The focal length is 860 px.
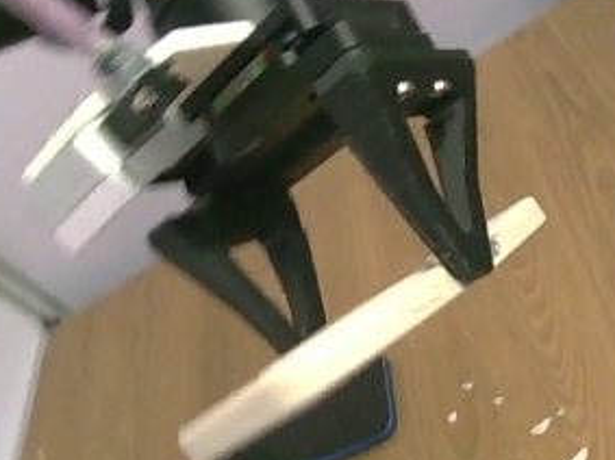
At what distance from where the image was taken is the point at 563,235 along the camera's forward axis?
0.55m

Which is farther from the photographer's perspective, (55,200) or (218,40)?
(218,40)

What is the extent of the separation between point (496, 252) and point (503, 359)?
251 millimetres

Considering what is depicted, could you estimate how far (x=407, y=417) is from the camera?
53.6cm

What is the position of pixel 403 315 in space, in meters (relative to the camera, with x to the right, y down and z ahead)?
(0.028, 0.025, 0.245)

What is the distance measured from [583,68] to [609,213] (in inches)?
6.24

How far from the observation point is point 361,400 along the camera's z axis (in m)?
0.56

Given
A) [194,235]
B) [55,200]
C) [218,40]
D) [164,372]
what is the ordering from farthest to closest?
[164,372] → [194,235] → [218,40] → [55,200]

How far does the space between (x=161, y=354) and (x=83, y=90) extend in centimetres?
26.3

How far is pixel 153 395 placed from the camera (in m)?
0.73

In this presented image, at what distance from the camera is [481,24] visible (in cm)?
80.0

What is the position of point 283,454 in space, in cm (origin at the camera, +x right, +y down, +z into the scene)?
(-1.6, 15.3, 57.4)

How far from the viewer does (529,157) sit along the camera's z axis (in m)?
0.62

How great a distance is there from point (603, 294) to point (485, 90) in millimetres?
261

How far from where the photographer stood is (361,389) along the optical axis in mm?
568

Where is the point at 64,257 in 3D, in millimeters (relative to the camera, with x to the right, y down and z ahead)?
(-262, 30, 944)

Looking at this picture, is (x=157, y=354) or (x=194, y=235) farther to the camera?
(x=157, y=354)

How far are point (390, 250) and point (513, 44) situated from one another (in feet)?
0.72

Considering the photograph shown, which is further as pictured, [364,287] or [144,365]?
[144,365]

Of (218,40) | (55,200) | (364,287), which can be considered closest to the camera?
(55,200)

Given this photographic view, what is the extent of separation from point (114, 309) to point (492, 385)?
0.47m

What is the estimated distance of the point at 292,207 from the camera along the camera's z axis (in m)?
0.35

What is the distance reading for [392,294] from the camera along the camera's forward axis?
0.25m
